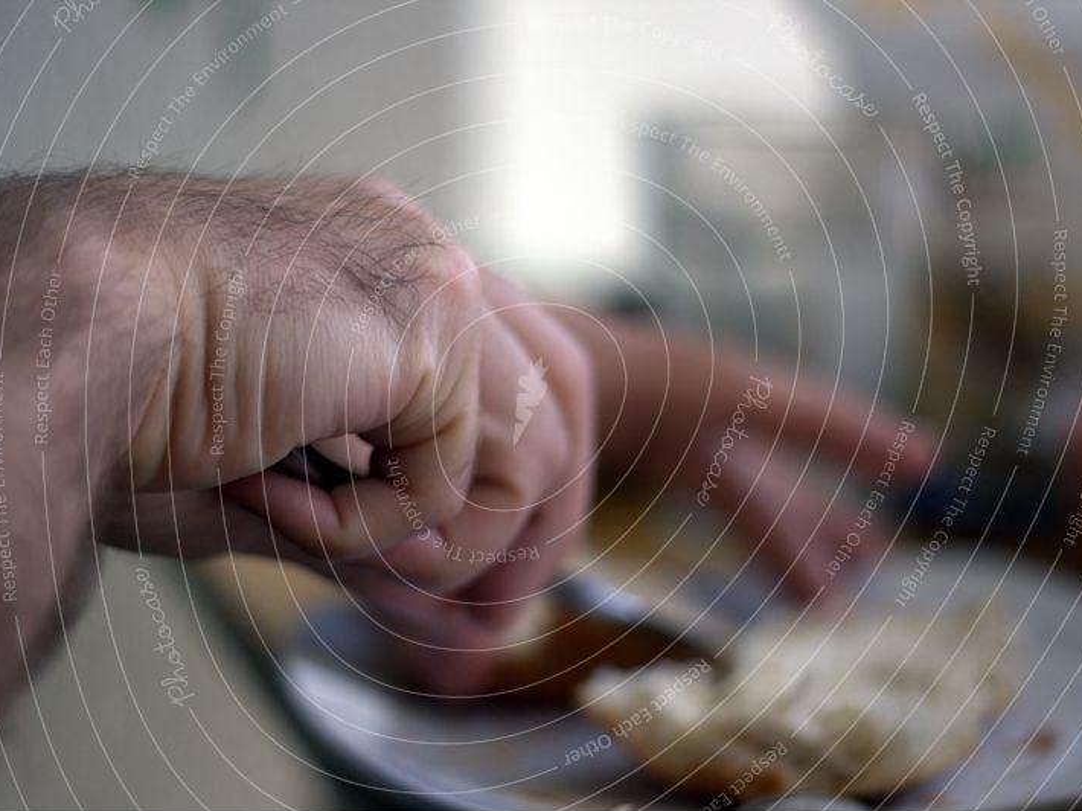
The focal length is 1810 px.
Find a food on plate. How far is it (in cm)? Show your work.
Position in the image: (819, 705)
Opposite edges: (611, 735), (1023, 674)
Span in pixels = √((1023 - 611)² + (735 - 674)²) = 416 px
True span ≈ 10.0 cm
Distance from the camera = focal length × true span / span in pixels = 1810 × 10.0 / 416 = 43.5 cm
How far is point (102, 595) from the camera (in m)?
0.424
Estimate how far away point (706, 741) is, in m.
0.434
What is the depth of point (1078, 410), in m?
0.431
